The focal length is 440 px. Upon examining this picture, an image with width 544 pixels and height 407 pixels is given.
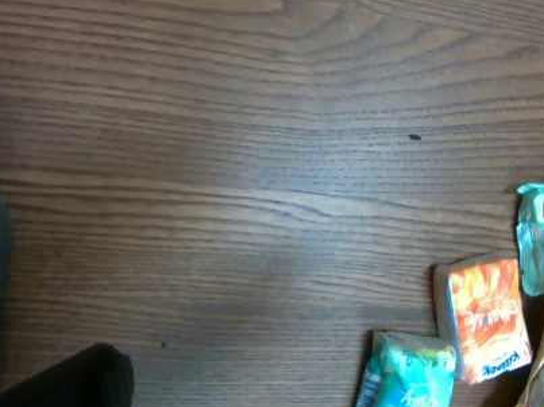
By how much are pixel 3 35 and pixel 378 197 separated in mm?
233

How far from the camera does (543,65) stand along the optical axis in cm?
29.4

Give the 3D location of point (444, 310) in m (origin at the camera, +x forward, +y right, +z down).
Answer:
(0.268, 0.111, 0.069)

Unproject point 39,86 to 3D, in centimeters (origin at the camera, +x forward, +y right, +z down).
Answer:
(26.6, -12.7, -6.5)

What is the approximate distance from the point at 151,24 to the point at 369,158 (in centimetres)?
15.3

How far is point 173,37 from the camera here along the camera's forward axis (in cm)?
27.2

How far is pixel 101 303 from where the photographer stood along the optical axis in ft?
0.87

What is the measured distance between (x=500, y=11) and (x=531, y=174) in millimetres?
118

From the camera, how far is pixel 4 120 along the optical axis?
0.866ft

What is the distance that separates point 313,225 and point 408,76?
119 millimetres

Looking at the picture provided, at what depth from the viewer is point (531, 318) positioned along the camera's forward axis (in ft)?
0.94

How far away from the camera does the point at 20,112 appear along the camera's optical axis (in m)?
0.27

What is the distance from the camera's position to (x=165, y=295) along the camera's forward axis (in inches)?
10.59

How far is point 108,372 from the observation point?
9.4 centimetres

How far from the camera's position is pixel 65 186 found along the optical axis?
0.27 m

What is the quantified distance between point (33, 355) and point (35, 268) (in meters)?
0.05

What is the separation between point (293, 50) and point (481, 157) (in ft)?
0.48

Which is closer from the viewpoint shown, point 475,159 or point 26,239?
point 26,239

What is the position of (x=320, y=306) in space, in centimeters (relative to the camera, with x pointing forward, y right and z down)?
(27.7, 3.1, 6.6)
